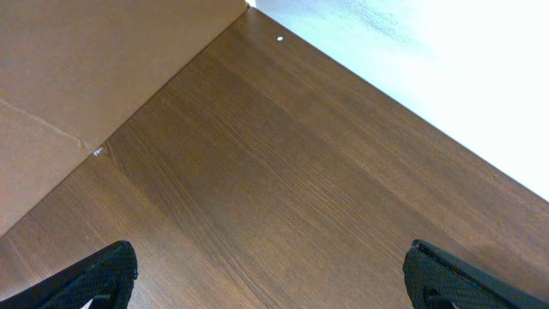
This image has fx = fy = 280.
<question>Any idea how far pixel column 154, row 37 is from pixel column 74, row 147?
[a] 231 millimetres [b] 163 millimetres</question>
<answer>a</answer>
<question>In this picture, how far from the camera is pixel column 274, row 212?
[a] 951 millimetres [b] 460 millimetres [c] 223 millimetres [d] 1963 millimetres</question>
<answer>b</answer>
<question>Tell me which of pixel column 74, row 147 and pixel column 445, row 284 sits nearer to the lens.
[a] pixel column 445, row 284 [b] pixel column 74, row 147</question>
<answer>a</answer>
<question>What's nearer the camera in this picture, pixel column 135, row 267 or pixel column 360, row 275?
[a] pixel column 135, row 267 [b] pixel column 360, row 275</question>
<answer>a</answer>
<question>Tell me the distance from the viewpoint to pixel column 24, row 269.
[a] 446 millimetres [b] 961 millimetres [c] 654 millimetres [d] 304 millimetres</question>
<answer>a</answer>
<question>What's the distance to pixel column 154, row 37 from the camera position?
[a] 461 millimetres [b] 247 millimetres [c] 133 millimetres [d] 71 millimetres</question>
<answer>a</answer>
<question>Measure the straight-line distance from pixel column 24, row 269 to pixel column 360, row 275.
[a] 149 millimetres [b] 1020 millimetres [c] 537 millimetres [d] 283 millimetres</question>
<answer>c</answer>
